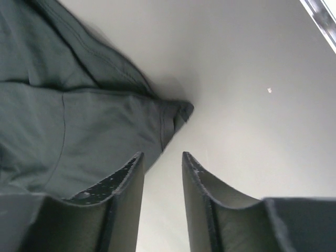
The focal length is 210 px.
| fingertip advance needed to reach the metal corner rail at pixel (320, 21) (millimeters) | 56 |
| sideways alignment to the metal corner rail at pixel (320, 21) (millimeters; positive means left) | -102 |
